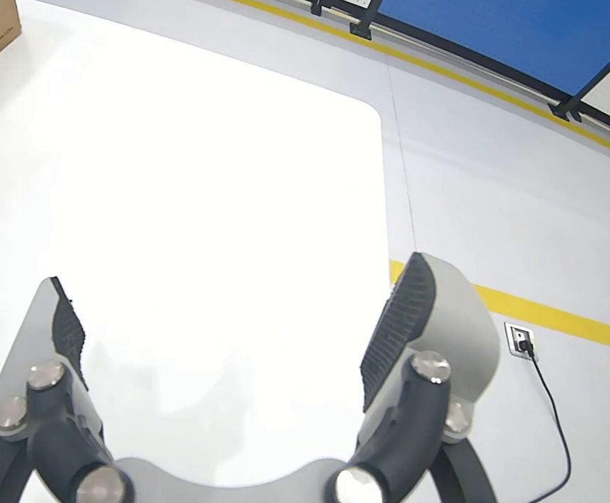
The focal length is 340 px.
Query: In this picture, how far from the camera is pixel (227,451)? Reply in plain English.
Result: Roughly 0.24 metres.
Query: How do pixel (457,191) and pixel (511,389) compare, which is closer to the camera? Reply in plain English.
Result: Pixel (511,389), by the look of it.
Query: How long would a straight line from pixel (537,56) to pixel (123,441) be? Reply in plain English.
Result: Close to 2.89 metres.
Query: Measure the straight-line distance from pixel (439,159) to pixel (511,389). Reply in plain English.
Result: It comes to 1.01 metres.
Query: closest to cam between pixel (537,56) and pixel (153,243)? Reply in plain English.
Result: pixel (153,243)
